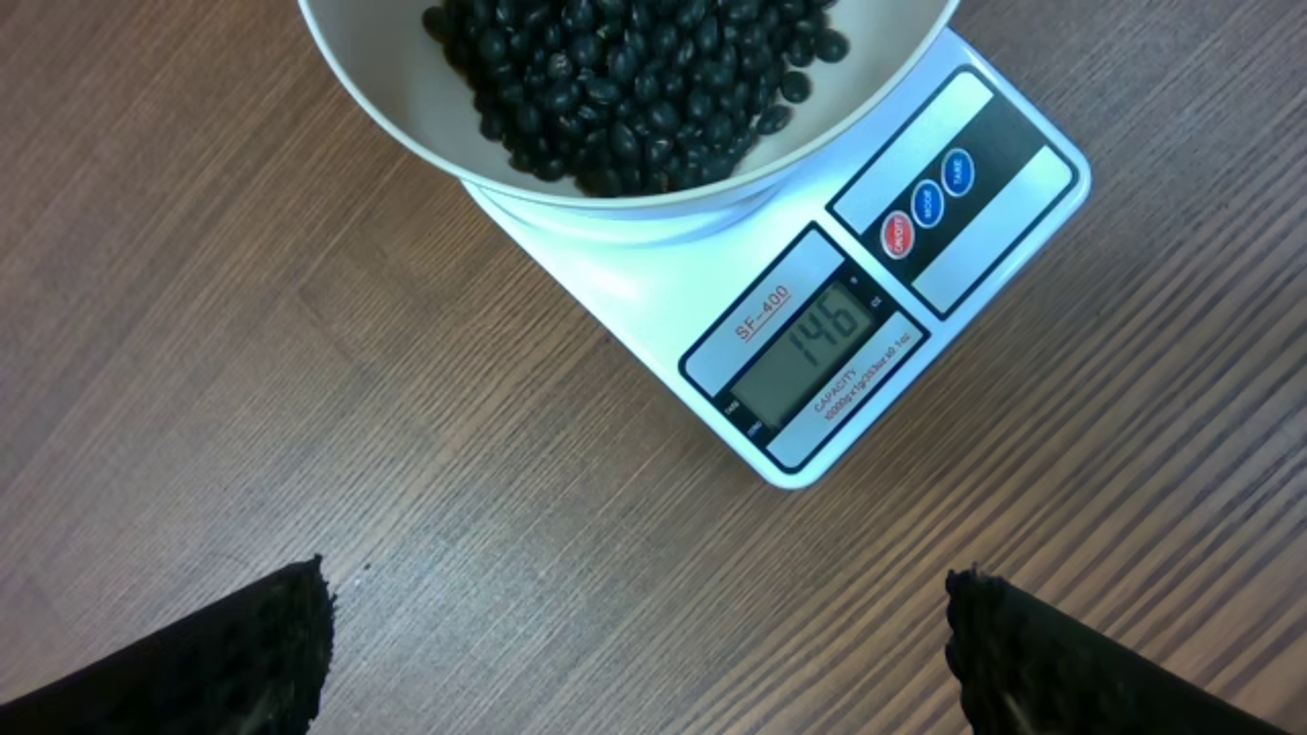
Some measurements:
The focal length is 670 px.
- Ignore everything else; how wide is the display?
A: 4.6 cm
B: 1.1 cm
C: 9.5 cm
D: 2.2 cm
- D
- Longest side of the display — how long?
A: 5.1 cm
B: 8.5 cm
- A
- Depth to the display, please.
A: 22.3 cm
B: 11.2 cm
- A
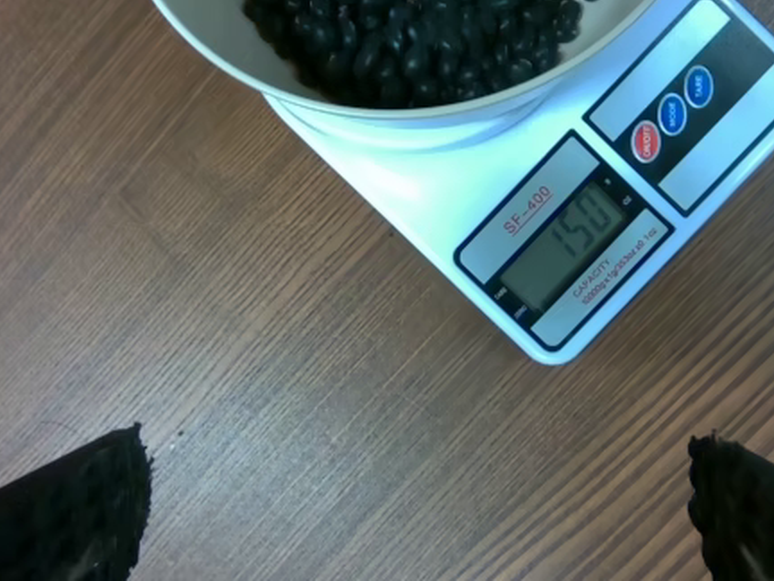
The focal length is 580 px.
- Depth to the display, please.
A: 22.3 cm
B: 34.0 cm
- A
